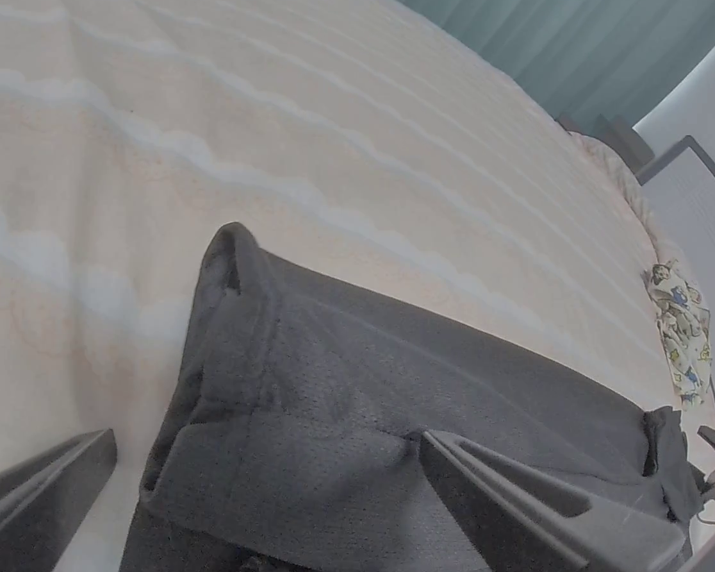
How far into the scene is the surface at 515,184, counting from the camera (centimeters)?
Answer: 35.7 cm
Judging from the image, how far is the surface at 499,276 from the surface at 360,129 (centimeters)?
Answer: 13.5 cm
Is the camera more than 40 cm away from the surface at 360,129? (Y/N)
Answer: N
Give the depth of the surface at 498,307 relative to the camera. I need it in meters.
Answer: 0.206 m
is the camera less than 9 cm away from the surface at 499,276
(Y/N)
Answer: N
